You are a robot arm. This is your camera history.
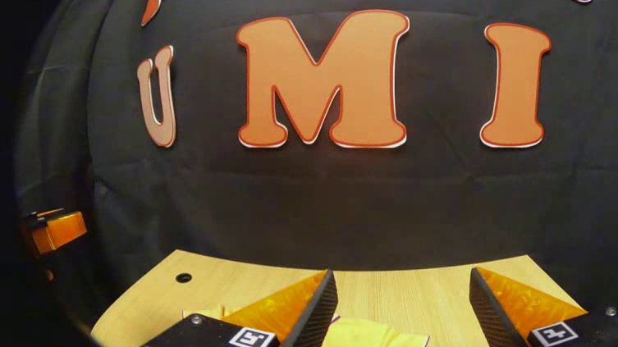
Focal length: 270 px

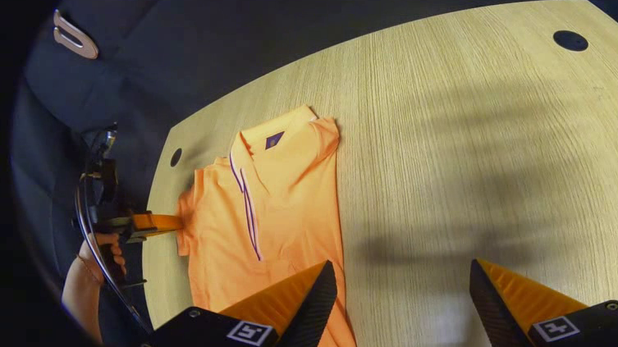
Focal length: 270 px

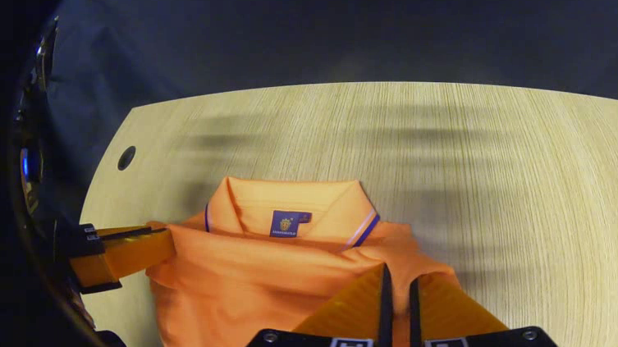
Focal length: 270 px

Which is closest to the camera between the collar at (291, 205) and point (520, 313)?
The nearer one is point (520, 313).
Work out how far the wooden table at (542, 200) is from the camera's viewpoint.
Around 0.170 m.
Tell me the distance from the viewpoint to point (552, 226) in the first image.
It's roughly 0.447 m from the lens.
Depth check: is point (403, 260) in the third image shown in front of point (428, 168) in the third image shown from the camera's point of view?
yes
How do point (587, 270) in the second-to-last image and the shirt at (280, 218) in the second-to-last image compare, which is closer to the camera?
Point (587, 270) in the second-to-last image.
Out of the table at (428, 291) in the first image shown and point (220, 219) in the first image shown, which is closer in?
The table at (428, 291) in the first image shown, it seems.
